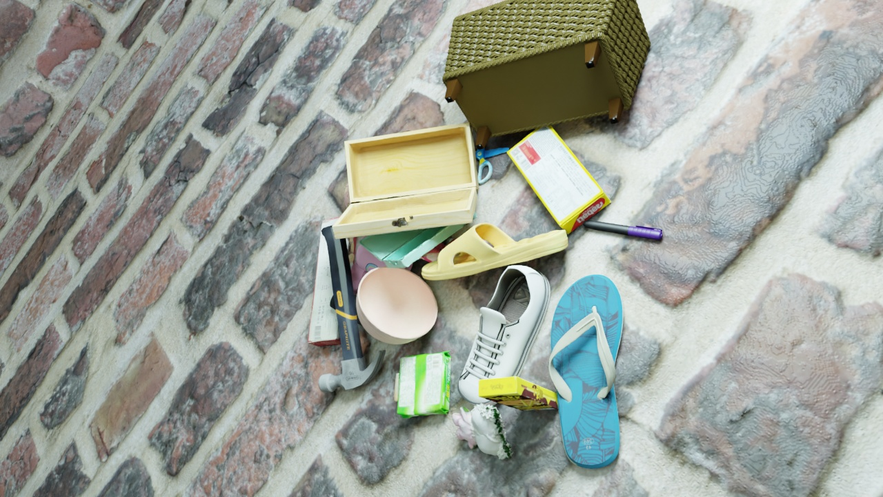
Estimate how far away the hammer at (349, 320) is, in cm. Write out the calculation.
Edge pixels: (332, 226), (327, 392)
True span across the line of sight ≈ 31.7 cm
Span in pixels = sqrt((332 - 327)^2 + (392 - 226)^2) = 166 px
Focal length ≈ 630 px
Distance from the camera = focal length * true span / span in pixels = 630 * 31.7 / 166 = 120.3 cm
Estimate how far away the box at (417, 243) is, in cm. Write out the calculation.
Edge pixels: (359, 240), (461, 228)
True span across the line of sight ≈ 19.0 cm
Span in pixels = sqrt((461 - 359)^2 + (240 - 228)^2) = 103 px
Distance from the camera = focal length * true span / span in pixels = 630 * 19.0 / 103 = 116.2 cm
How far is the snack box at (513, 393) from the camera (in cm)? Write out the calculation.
Edge pixels: (479, 380), (557, 405)
True span across the line of sight ≈ 12.2 cm
Span in pixels = sqrt((557 - 479)^2 + (405 - 380)^2) = 82 px
Distance from the camera = focal length * true span / span in pixels = 630 * 12.2 / 82 = 93.7 cm
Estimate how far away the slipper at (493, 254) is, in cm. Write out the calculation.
Edge pixels: (421, 270), (567, 234)
True span across the line of sight ≈ 25.8 cm
Span in pixels = sqrt((567 - 421)^2 + (270 - 234)^2) = 150 px
Distance from the camera = focal length * true span / span in pixels = 630 * 25.8 / 150 = 108.4 cm
